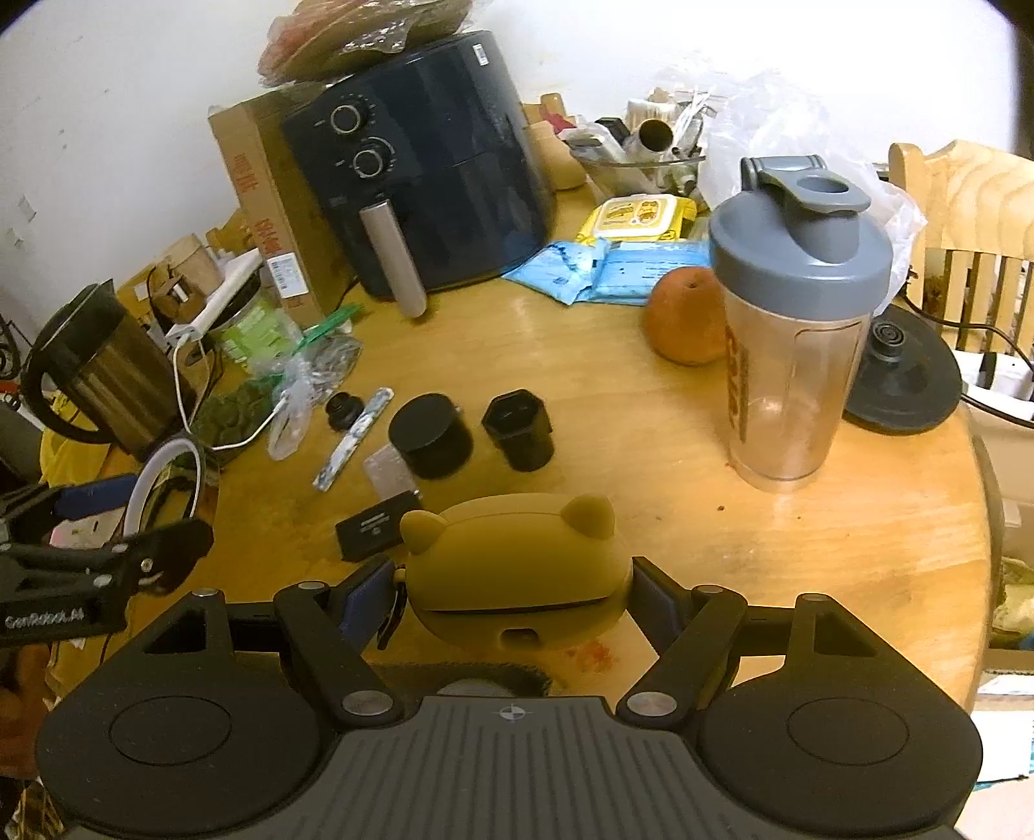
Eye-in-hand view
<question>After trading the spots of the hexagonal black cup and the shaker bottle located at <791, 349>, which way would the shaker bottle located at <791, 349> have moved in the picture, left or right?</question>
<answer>Left</answer>
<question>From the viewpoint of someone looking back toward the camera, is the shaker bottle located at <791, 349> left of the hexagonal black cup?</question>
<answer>Yes</answer>
